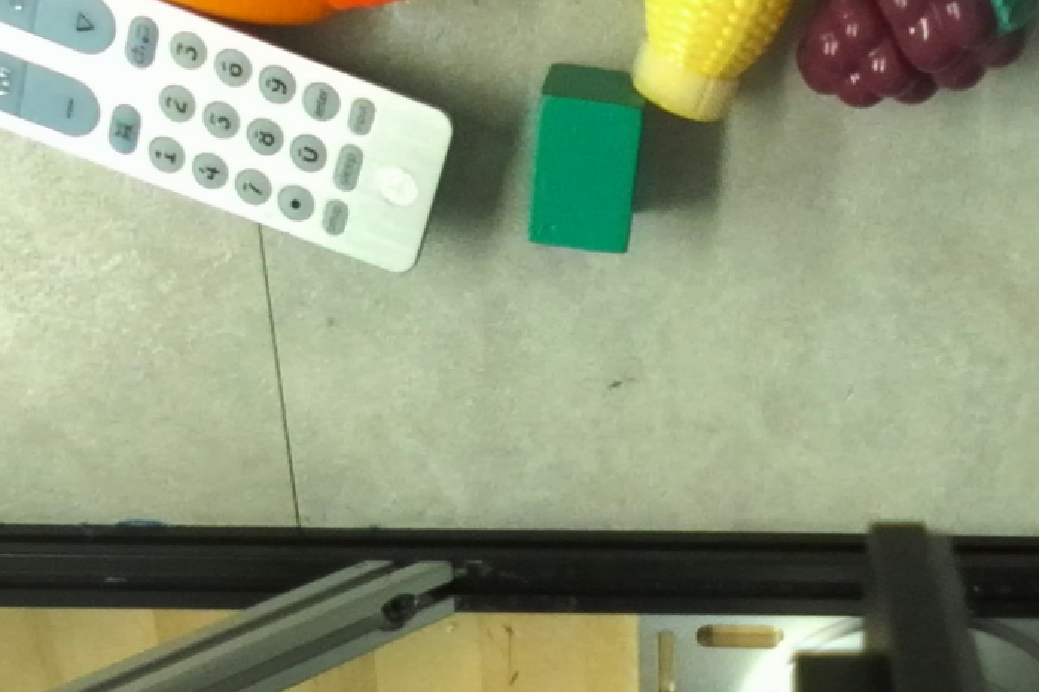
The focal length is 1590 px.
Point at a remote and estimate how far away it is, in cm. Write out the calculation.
Pixel: (40, 48)
Edges: (122, 170), (183, 9)
Apparent size = √((183 − 122)² + (170 − 9)²) = 172 px
Real size ≈ 4.7 cm
Depth = focal length × real size ÷ apparent size = 1590 × 4.7 ÷ 172 = 43.4 cm
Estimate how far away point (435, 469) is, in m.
0.501
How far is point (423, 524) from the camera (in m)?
0.510
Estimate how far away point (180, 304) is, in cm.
47.5
